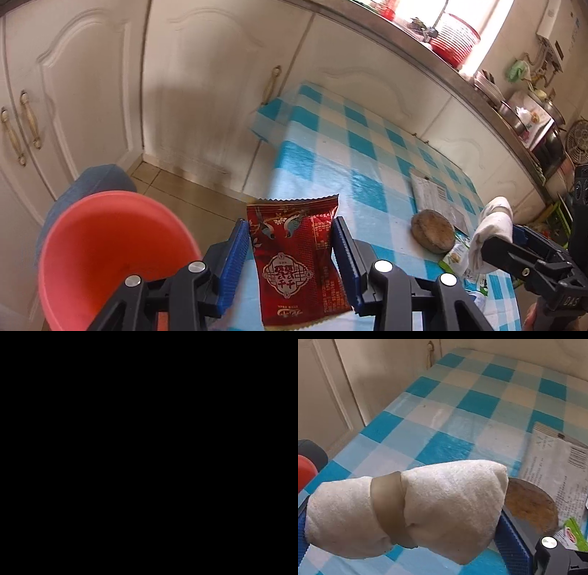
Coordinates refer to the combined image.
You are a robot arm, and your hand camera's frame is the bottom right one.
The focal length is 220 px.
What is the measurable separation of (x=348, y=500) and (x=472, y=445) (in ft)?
0.673

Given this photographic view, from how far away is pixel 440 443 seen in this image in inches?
11.06

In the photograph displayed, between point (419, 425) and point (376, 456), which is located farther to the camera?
point (419, 425)

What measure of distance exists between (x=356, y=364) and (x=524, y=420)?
2.008ft

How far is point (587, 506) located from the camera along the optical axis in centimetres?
20.2

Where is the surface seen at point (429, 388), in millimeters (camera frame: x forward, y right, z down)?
(364, -21, -116)

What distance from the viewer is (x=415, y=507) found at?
8.9cm

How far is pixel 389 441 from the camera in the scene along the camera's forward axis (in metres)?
0.285

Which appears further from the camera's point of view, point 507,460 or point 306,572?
point 507,460

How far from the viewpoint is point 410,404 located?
33.4 cm

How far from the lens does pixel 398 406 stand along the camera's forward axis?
1.098 ft

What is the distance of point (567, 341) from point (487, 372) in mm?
187

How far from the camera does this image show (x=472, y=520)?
91 mm

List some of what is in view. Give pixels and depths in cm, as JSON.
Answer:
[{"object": "rolled white cloth", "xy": [406, 514], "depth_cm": 9.0}]

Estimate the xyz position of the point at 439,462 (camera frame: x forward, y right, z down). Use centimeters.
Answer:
(26.2, -0.5, 0.7)

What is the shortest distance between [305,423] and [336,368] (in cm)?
23.3

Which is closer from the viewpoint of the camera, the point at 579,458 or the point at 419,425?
the point at 579,458

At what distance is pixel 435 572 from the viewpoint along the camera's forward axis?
18.2 cm
